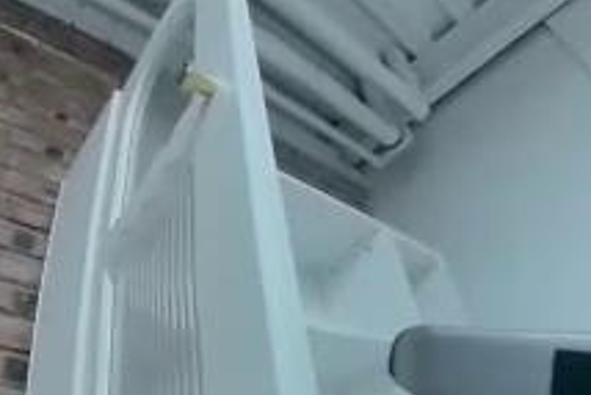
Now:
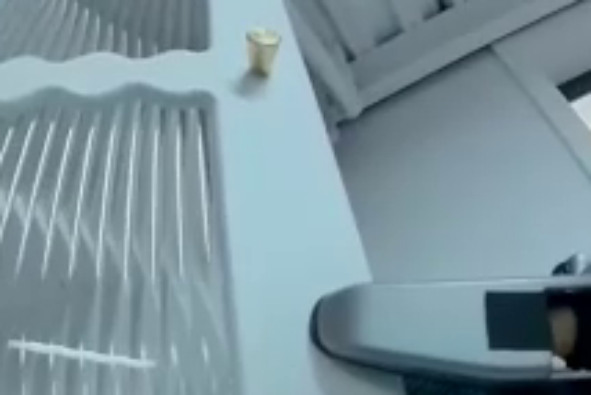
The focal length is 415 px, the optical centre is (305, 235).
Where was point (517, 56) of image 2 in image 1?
[569, 27]
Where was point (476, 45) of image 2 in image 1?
[529, 24]
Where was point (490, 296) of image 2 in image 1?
moved
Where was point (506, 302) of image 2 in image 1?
moved
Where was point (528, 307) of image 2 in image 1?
moved
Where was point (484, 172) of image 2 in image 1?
[552, 151]
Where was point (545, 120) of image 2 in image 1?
out of view
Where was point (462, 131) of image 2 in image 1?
[526, 112]
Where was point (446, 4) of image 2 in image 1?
out of view
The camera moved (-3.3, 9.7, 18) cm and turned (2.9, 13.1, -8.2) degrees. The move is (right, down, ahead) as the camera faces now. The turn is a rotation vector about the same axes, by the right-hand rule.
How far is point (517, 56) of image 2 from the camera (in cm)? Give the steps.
In image 1: (569, 27)
Lens distortion: too large to triangulate
Depth: about 150.7 cm
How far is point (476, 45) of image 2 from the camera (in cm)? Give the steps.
In image 1: (529, 24)
Lens distortion: too large to triangulate
Depth: about 156.5 cm
